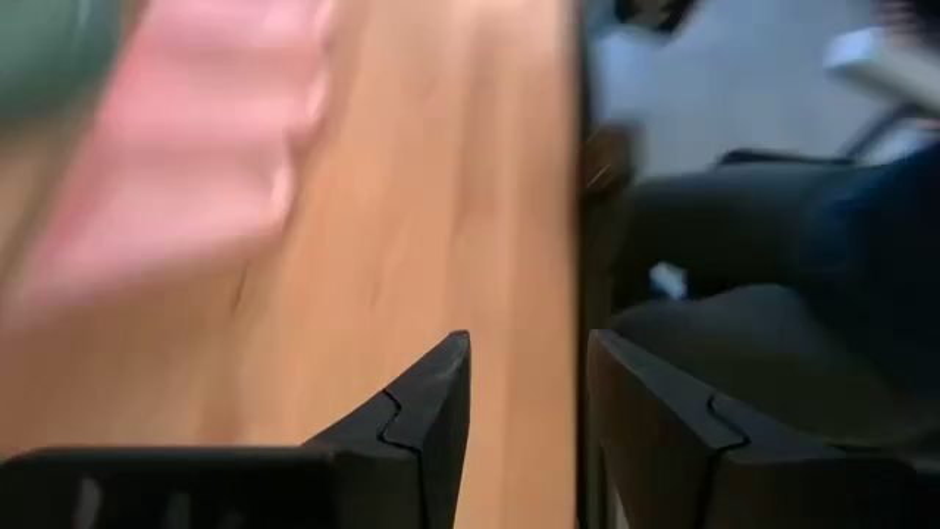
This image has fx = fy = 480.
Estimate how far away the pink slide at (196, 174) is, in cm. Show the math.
Actual span ≈ 14.8 cm
Edges: (92, 124), (286, 217)
Span in pixels = sqrt((286 - 92)^2 + (217 - 124)^2) = 215 px
Depth = focal length * actual span / span in pixels = 480 * 14.8 / 215 = 33.0 cm
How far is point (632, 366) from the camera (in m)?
0.087
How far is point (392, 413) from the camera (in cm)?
6.7
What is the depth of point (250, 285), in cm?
31.5
